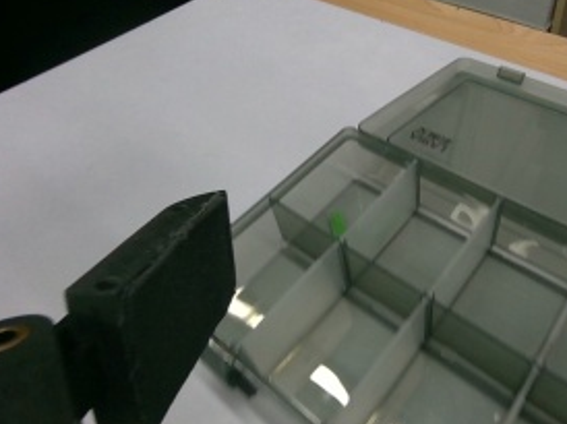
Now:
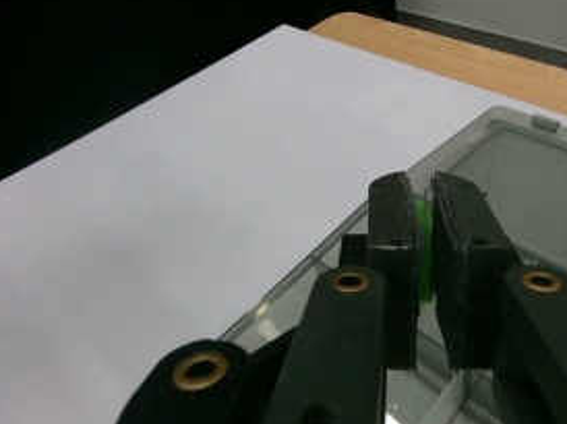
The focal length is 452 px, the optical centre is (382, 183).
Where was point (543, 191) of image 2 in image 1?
[507, 140]
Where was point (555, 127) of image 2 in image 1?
[521, 79]
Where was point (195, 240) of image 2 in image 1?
[145, 189]
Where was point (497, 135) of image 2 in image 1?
[463, 87]
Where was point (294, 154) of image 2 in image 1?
[253, 103]
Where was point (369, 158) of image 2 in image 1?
[330, 107]
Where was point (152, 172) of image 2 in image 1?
[97, 121]
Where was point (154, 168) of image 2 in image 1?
[99, 117]
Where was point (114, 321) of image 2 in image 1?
[54, 271]
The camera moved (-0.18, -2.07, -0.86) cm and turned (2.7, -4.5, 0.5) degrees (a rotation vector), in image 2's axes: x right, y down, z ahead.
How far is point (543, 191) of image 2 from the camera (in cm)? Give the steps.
In image 1: (507, 140)
Lens distortion: small
Corrected for the turn = (507, 140) rotated by (-2.7, 4.5, -0.5) degrees = (545, 159)
Shift in y = 159 - 191 = -32 px
Pixels from centre = 159 - 183 = -24 px
Depth = (focal length * move down - pixels from centre * move ahead) / shift = (452 * (-2.07) - (-24) * (-0.86)) / (-32) = (-935.64 - 20.64) / (-32) = -956.28 / (-32) = 29.9 cm
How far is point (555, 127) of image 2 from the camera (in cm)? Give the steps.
In image 1: (521, 79)
Lens distortion: small
Corrected for the turn = (521, 79) rotated by (-2.7, 4.5, -0.5) degrees = (558, 97)
Shift in y = 97 - 127 = -30 px
Pixels from centre = 97 - 183 = -86 px
Depth = (focal length * move down - pixels from centre * move ahead) / shift = (452 * (-2.07) - (-86) * (-0.86)) / (-30) = (-935.64 - 73.96) / (-30) = -1009.6 / (-30) = 33.7 cm
